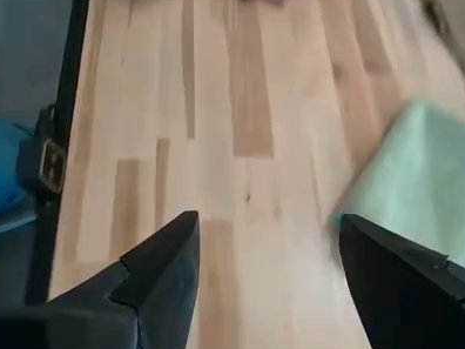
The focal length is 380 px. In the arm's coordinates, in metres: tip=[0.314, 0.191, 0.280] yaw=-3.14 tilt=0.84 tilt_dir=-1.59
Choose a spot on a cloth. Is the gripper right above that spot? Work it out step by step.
Cloth: pixel (433, 190)
Going straight down, the gripper lands at: (240, 319)
Error right in the image ≈ 0.199 m
Error up in the image ≈ 0.122 m
Image right, in the arm's axes = (cos(yaw), sin(yaw)) = (cos(-3.14), sin(-3.14)) = (-1.000, -0.002)
Image up, in the arm's axes = (-sin(yaw), cos(yaw)) = (0.002, -1.000)
Move = error right · image right + error up · image up = 0.199 · (-1.000, -0.002) + 0.122 · (0.002, -1.000) = (-0.199, -0.122) m
Target = tip + move = (0.314, 0.191) + (-0.199, -0.122) = (0.115, 0.069) m
Distance to move = √((-0.199)² + (-0.122)²) = 0.233 m
Lined up (within 0.02 m)? 0.233 ≥ 0.02, so no
